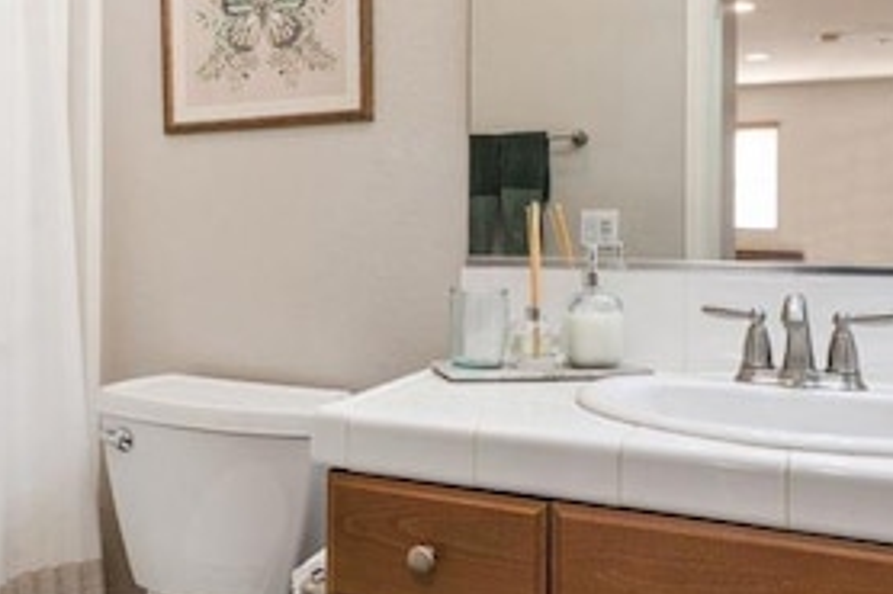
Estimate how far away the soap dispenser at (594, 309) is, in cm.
145.5
